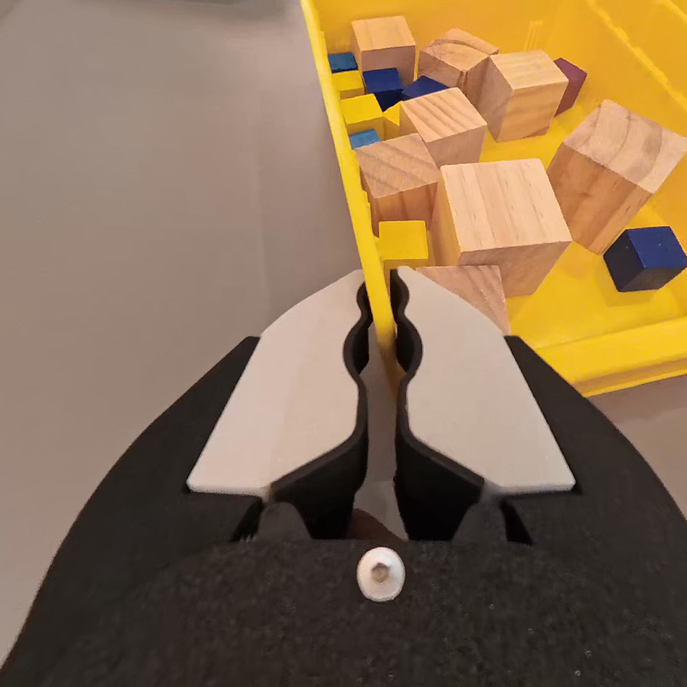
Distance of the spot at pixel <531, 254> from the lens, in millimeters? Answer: 165 millimeters.
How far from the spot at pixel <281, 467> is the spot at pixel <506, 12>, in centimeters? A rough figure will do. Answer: 35 centimeters.
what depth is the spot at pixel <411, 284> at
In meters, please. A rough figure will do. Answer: 0.11 meters.
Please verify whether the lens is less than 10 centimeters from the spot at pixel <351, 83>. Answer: No.
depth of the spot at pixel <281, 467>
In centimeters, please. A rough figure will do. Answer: 7 centimeters.
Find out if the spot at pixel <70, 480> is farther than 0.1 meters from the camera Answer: Yes.
